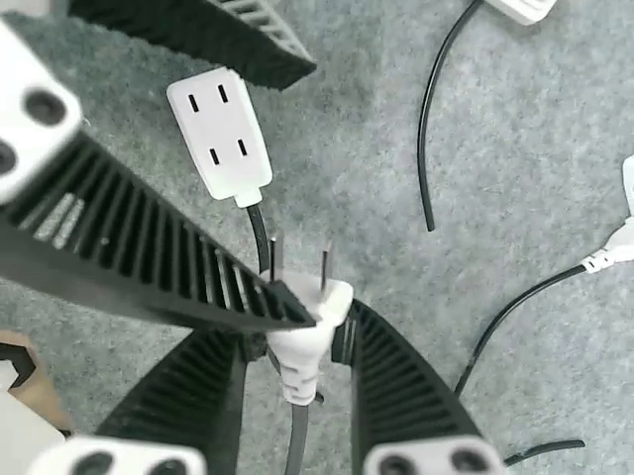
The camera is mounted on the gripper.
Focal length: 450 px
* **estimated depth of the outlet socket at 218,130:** 179 mm
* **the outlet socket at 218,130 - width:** 30 mm
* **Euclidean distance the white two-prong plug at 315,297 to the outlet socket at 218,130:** 95 mm
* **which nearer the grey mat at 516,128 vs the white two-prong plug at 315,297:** The white two-prong plug
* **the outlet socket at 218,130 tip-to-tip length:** 56 mm
